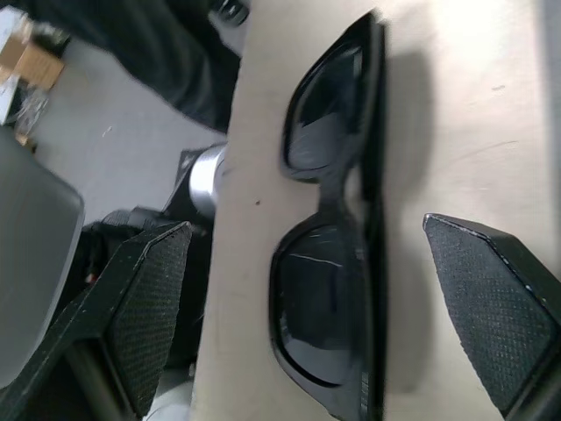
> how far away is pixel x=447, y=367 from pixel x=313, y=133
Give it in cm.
9.7 cm
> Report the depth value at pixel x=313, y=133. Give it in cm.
14.6 cm
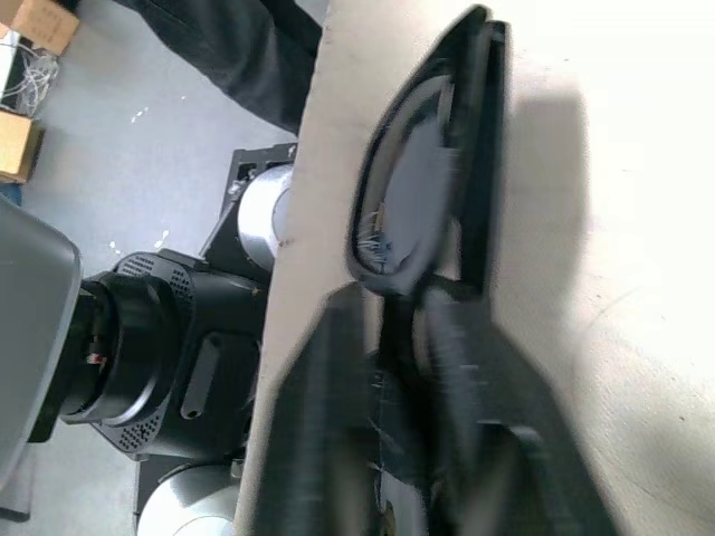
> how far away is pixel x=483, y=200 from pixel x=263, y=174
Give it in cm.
28.0 cm
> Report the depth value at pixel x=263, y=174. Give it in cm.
35.2 cm
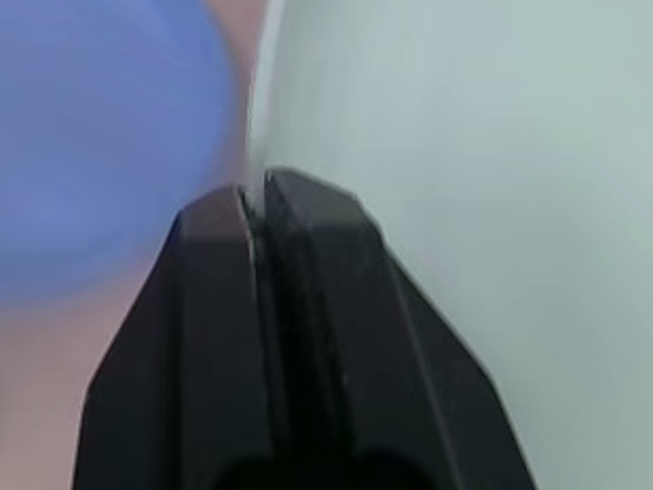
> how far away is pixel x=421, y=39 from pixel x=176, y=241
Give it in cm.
6.5 cm
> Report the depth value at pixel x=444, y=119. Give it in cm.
12.8 cm
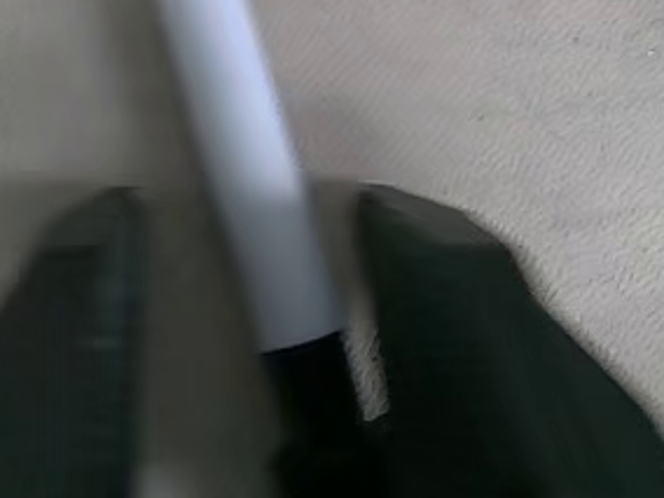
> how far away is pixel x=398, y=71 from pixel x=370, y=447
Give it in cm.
4.3 cm
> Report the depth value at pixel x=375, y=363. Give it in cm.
9.8 cm
